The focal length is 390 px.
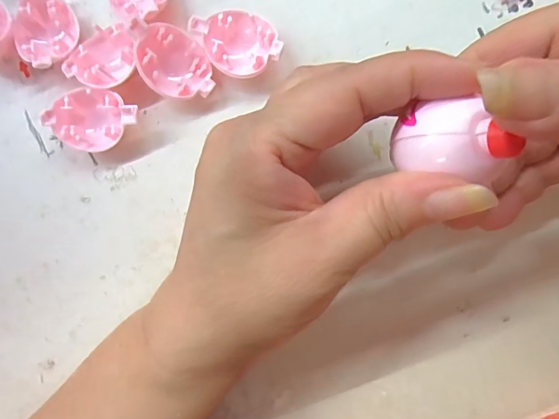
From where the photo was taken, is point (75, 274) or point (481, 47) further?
point (75, 274)

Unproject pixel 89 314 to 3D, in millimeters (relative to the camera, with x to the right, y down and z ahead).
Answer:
(-93, 51, 190)

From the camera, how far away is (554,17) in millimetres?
118

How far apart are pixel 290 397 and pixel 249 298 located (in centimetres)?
9.6

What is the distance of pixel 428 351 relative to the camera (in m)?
0.181

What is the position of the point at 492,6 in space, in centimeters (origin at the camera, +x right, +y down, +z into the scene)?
(9.8, -9.3, 17.9)

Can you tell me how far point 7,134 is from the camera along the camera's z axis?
19.1 centimetres

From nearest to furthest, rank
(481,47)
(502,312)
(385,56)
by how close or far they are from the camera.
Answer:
(385,56) → (481,47) → (502,312)

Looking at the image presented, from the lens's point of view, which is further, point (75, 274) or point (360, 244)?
point (75, 274)

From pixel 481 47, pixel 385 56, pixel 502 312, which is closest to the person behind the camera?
pixel 385 56

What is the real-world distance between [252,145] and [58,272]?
0.451 ft

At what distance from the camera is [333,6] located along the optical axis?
18.2cm

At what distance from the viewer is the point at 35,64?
17.2 centimetres

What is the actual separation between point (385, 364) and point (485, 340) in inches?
1.84

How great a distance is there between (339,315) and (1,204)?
0.567 feet

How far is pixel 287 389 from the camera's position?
0.604ft

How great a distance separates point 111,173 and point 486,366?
0.650 feet

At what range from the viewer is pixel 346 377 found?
0.592 feet

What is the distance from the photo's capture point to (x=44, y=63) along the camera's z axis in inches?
6.76

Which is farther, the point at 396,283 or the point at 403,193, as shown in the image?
the point at 396,283

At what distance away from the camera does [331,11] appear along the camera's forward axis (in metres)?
0.182

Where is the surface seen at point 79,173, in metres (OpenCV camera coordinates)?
(-0.097, -0.018, 0.189)

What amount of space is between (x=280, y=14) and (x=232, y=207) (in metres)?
0.115
